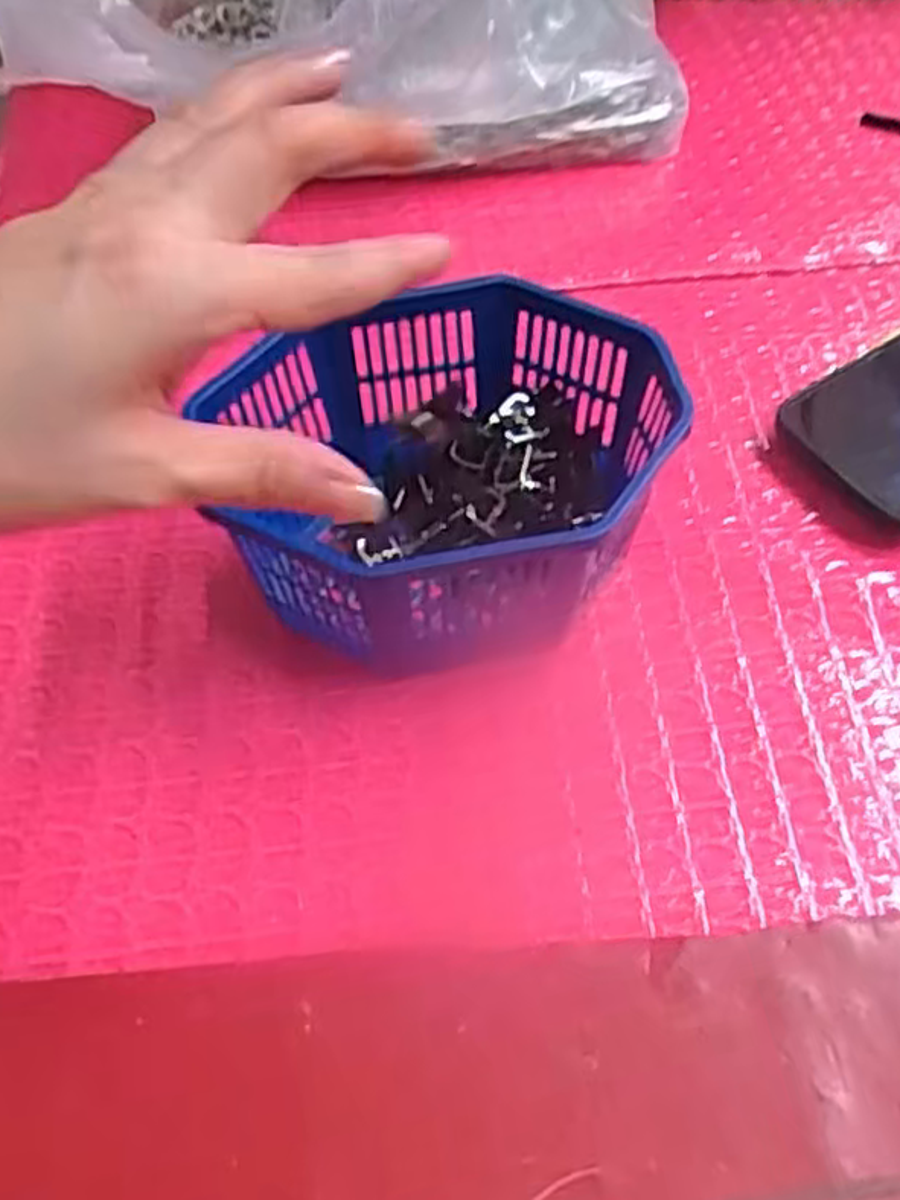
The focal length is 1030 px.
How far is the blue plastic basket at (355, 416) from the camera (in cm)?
34.6
